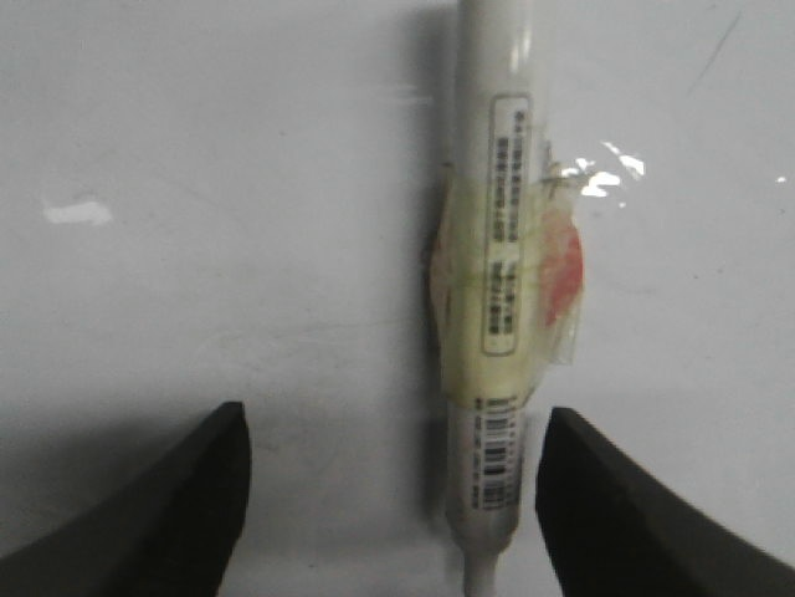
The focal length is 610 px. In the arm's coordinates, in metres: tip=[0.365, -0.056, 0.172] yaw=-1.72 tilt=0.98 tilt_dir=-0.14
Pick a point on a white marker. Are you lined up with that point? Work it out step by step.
White marker: at (497, 248)
Spot straight below the gripper: (394, 488)
Error right in the picture ≈ 0.016 m
Error up in the picture ≈ 0.021 m
Picture right, in the arm's axes = (cos(yaw), sin(yaw)) = (cos(-1.72), sin(-1.72)) = (-0.149, -0.989)
Picture up, in the arm's axes = (-sin(yaw), cos(yaw)) = (0.989, -0.149)
Move = error right * picture right + error up * picture up = 0.016 * (-0.149, -0.989) + 0.021 * (0.989, -0.149) = (0.018, -0.019) m
Goal = tip + move = (0.365, -0.056) + (0.018, -0.019) = (0.383, -0.075) m
Distance to move = sqrt(0.018^2 + (-0.019)^2) = 0.026 m
Lined up (within 0.02 m)? 0.026 >= 0.02, so no
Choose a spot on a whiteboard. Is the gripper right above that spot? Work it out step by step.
Whiteboard: at (186, 187)
Spot straight below the gripper: (394, 488)
Error right in the picture ≈ -0.042 m
Error up in the picture ≈ 0.043 m
Picture right, in the arm's axes = (cos(yaw), sin(yaw)) = (cos(-1.72), sin(-1.72)) = (-0.149, -0.989)
Picture up, in the arm's axes = (-sin(yaw), cos(yaw)) = (0.989, -0.149)
Move = error right * picture right + error up * picture up = -0.042 * (-0.149, -0.989) + 0.043 * (0.989, -0.149) = (0.049, 0.035) m
Goal = tip + move = (0.365, -0.056) + (0.049, 0.035) = (0.414, -0.021) m
Distance to move = sqrt(0.049^2 + 0.035^2) = 0.060 m
Lined up (within 0.02 m)? 0.060 >= 0.02, so no
